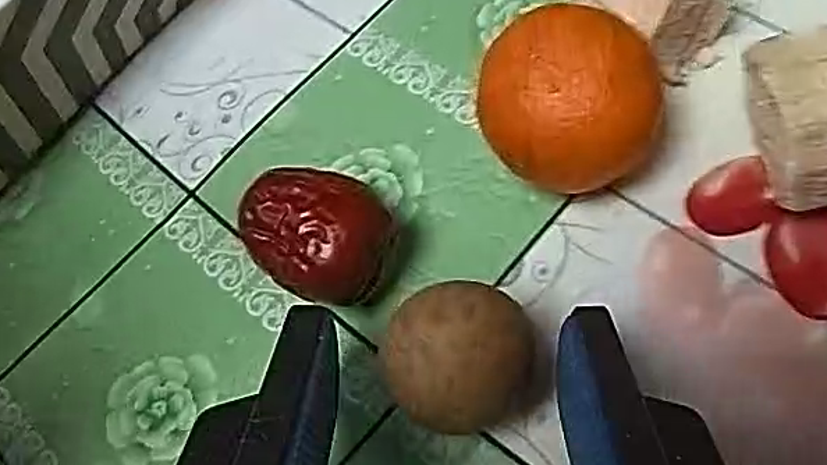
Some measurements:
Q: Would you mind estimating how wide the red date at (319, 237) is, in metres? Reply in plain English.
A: In reality, the red date at (319, 237) is 0.027 m wide.
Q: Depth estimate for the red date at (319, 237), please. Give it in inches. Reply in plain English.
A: Seen from the camera, the red date at (319, 237) lies at a depth of 5.1 in.
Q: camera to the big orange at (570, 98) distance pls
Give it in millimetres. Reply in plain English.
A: Along the camera's viewing axis, the big orange at (570, 98) is 129 mm out.
